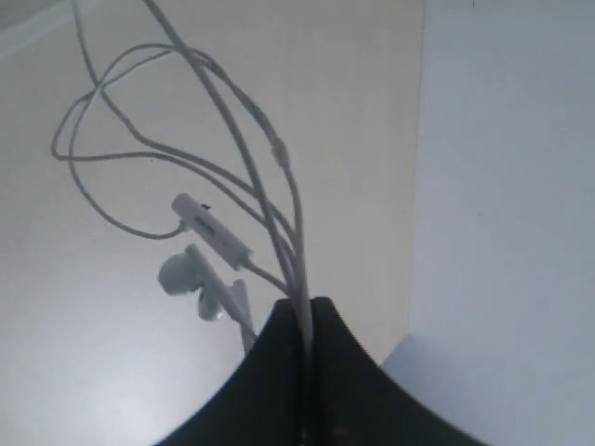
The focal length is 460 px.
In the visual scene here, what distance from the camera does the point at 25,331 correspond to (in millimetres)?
246

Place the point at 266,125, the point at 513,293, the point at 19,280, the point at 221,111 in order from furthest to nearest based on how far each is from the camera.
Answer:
1. the point at 513,293
2. the point at 266,125
3. the point at 221,111
4. the point at 19,280

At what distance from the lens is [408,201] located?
0.509 meters

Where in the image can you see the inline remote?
[212,228]

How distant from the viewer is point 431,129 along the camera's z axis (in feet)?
1.452

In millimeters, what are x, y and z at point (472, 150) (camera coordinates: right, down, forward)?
(161, -49, 418)

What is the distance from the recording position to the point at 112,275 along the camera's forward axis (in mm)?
271

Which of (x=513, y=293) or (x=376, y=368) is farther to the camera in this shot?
(x=513, y=293)

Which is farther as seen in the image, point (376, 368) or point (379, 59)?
point (379, 59)

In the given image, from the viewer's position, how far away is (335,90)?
345 millimetres

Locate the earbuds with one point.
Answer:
(196, 280)

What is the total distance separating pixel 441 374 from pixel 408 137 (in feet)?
1.256

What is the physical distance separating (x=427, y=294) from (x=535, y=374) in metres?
0.145

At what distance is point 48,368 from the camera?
0.872 feet

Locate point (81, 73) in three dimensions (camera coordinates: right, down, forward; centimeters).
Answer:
(-9.8, -6.0, 21.2)

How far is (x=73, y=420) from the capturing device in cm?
29.4

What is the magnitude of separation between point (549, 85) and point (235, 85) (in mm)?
227

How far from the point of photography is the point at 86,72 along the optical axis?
0.213 meters

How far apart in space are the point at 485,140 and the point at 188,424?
0.390 metres
